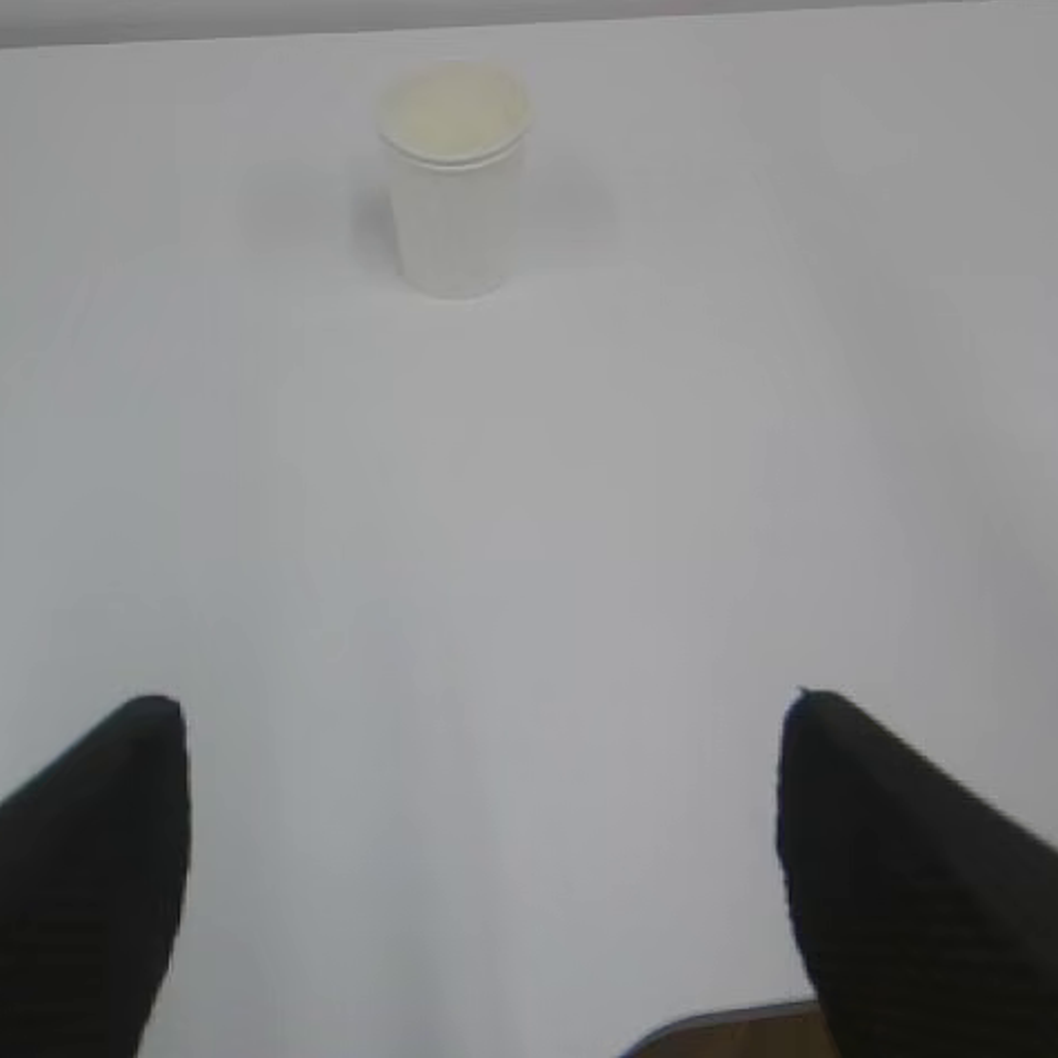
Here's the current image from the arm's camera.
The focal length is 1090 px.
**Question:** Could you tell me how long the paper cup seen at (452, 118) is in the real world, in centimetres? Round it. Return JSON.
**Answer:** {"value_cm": 10}

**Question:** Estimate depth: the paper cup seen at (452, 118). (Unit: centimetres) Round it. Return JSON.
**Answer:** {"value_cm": 48}

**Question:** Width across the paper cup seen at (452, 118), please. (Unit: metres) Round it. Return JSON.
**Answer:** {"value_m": 0.06}

